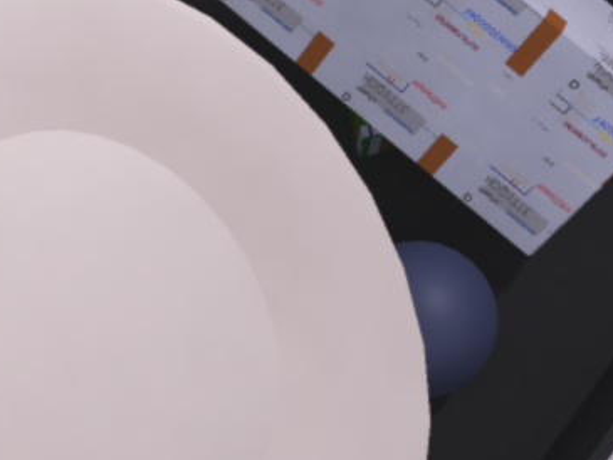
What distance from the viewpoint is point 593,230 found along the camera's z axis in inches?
18.68

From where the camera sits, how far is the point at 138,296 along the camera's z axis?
36.9 centimetres

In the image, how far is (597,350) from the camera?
466mm

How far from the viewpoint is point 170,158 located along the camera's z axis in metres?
0.352

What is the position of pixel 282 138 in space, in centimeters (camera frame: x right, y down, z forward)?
(-0.6, -2.4, 32.3)

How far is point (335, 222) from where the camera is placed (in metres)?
0.323

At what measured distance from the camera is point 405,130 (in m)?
0.415

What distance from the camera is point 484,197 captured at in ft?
1.364

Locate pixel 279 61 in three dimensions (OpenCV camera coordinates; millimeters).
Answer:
(-11, -67, 486)

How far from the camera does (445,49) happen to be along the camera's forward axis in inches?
15.69

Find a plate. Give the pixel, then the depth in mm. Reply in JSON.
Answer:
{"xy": [91, 324], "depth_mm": 379}
